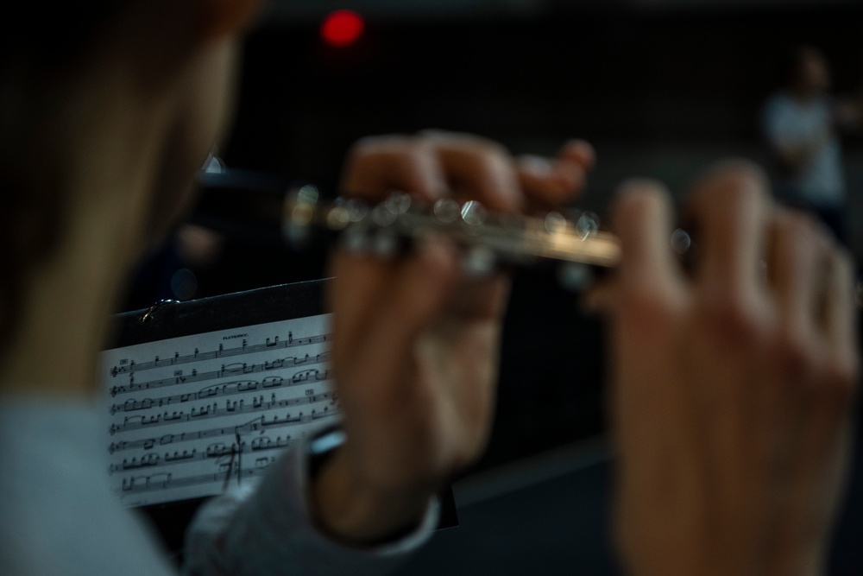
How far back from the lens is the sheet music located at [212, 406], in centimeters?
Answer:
110.6 cm
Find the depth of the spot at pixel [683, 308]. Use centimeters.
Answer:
77.2 cm
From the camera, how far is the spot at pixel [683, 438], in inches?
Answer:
30.8 in
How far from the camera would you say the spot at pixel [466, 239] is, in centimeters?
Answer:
90.5 cm
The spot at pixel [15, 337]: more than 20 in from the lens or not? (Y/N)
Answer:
Y
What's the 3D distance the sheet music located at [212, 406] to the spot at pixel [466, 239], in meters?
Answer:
0.316 m
